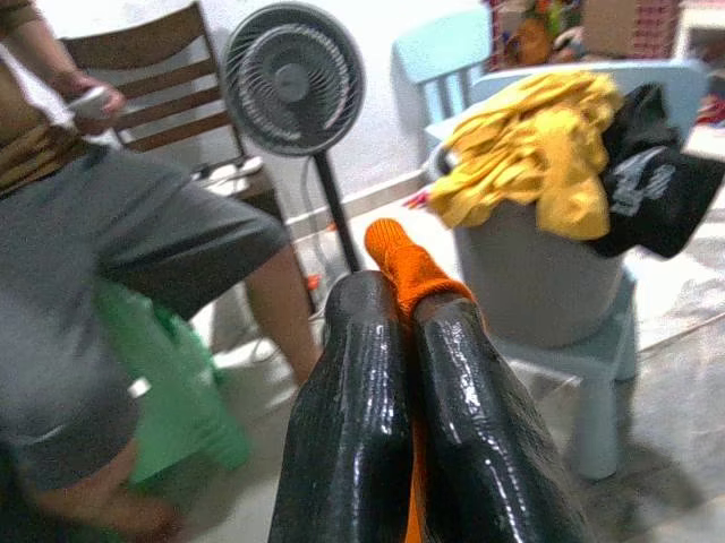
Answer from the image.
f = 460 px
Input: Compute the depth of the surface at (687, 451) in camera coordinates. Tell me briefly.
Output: I'd say 86.8 centimetres.
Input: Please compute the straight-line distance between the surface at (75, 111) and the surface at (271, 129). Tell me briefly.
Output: About 31.9 centimetres, straight-line.
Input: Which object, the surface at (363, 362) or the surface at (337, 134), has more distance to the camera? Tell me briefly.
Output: The surface at (337, 134).
